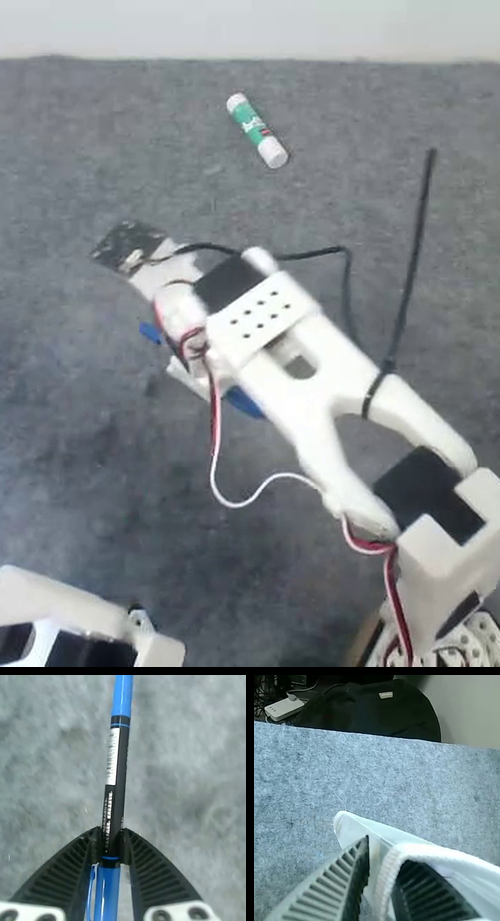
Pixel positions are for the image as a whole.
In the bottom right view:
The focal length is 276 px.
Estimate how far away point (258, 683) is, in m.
1.556
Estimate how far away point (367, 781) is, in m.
0.446
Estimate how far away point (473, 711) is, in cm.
95.2
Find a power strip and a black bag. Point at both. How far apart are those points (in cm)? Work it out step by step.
Power strip: at (284, 707), depth ≈ 145.7 cm
Black bag: at (372, 711), depth ≈ 89.0 cm
Difference in the image plane ≈ 56.8 cm
Depth difference = 145.7 - 89.0 = 56.7 cm
Distance = √(difference in the image plane² + depth difference²) = √(56.8² + 56.7²) = 80.3 cm
